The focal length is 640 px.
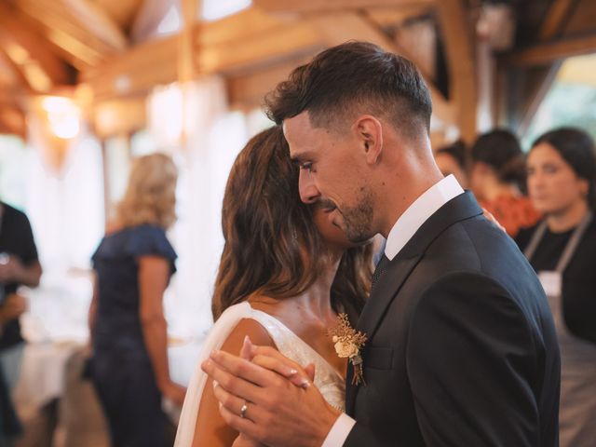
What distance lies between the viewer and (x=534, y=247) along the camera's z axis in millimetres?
2562

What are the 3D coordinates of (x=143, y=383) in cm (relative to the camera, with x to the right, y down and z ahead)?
(-68, 70, 282)

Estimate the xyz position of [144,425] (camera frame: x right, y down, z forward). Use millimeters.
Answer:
(-671, 883, 2816)

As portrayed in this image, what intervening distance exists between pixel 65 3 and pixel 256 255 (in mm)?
6832

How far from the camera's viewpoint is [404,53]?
4.45 metres

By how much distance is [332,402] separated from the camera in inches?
51.5

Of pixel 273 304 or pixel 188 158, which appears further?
pixel 188 158

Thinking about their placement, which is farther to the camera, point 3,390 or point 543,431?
point 3,390

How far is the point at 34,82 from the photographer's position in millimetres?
9133

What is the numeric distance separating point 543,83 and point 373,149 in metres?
3.61

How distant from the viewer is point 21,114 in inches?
379

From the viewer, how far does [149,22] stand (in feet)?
26.0

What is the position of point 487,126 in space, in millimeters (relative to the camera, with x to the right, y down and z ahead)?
(1277, -656, 4336)

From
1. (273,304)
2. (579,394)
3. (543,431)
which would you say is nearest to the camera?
(543,431)

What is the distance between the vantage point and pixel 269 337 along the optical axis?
4.27 ft

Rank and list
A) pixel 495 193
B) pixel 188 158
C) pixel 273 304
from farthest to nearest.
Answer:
pixel 188 158
pixel 495 193
pixel 273 304

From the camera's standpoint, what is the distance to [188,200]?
6.52 m

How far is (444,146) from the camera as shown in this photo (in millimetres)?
3455

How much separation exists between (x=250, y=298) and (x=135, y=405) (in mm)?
1670

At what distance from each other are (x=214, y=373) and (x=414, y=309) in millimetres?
354

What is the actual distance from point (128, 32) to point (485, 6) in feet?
18.4

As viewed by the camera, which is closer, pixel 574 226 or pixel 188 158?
pixel 574 226

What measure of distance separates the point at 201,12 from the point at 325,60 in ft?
19.8
